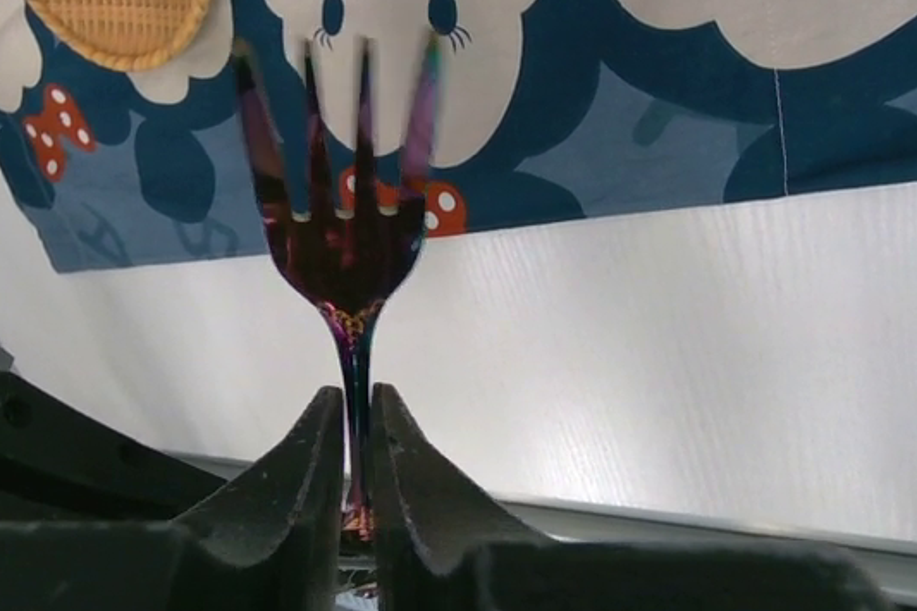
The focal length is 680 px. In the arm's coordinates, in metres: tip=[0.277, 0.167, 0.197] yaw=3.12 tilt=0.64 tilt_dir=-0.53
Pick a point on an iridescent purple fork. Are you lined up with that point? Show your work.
Iridescent purple fork: pixel (344, 253)
Where the gripper would land if lowered vertically: (599, 150)
Offset right in the picture ~ 0.003 m
Offset up in the picture ~ 0.039 m (as if seen from straight overhead; perspective puts the point's pixel below the landing spot)
Picture right, in the arm's axes = (cos(yaw), sin(yaw)) = (cos(3.12), sin(3.12)) = (-1.000, 0.022)
Picture up, in the arm's axes = (-sin(yaw), cos(yaw)) = (-0.022, -1.000)
Move = offset right * picture right + offset up * picture up = 0.003 * (-1.000, 0.022) + 0.039 * (-0.022, -1.000) = (-0.004, -0.039) m
Goal = tip + move = (0.277, 0.167) + (-0.004, -0.039) = (0.273, 0.128) m
Distance to move = sqrt((-0.004)**2 + (-0.039)**2) = 0.039 m
Lined up (within 0.02 m)? 0.039 >= 0.02, so no
